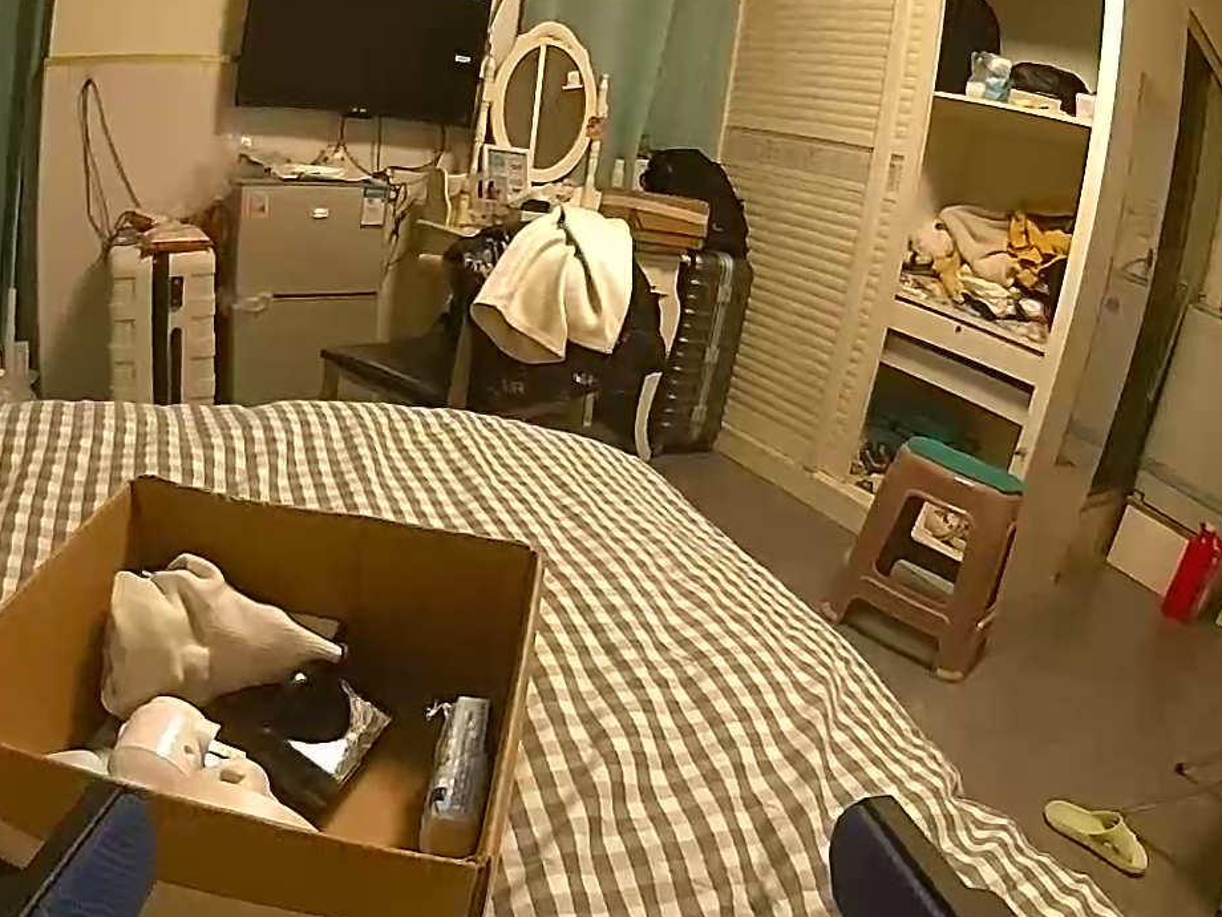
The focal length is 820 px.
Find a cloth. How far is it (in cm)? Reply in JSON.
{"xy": [559, 287], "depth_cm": 137.8}
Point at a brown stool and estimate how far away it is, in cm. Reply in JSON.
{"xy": [929, 467], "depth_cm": 168.8}
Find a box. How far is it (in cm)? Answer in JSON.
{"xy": [433, 610], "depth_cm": 40.9}
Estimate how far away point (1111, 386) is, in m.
2.02
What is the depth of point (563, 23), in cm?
224.4
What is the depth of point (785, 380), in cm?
263.2
